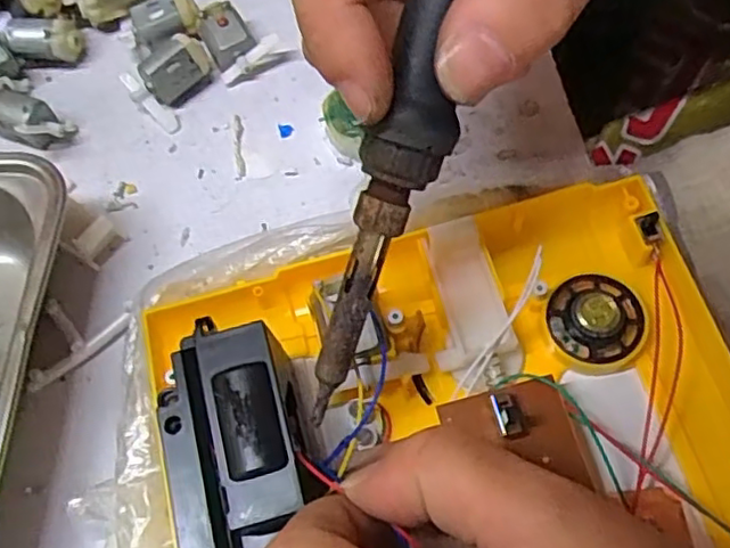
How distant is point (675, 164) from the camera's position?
1.210 ft

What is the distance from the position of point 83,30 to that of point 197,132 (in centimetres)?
7.9

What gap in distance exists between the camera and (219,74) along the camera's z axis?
0.313 m

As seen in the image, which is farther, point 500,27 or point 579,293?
point 579,293

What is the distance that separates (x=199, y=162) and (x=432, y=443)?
17.8 centimetres

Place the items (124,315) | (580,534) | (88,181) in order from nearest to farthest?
(580,534) < (124,315) < (88,181)

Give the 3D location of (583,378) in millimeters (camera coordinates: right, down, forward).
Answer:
(67, 32, 220)

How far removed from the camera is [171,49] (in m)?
0.296

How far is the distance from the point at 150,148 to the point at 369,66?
176 millimetres

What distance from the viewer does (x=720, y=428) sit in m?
0.206

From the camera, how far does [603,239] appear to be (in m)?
0.233

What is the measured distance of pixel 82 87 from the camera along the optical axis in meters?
0.314

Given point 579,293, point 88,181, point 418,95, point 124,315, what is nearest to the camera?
point 418,95

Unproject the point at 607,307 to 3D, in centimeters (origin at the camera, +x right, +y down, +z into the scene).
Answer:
(7.1, 1.0, 21.2)

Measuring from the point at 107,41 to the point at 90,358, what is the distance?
0.490ft

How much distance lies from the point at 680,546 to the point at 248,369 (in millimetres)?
123

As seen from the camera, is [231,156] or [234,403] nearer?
[234,403]

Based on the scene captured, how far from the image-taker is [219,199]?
0.289 m

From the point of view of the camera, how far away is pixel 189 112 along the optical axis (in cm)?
30.6

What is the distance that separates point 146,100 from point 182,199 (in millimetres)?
48

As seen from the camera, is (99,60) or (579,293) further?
(99,60)

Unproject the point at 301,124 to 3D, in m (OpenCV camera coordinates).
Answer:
(-0.027, -0.062, 0.302)

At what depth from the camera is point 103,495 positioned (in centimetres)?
22.6
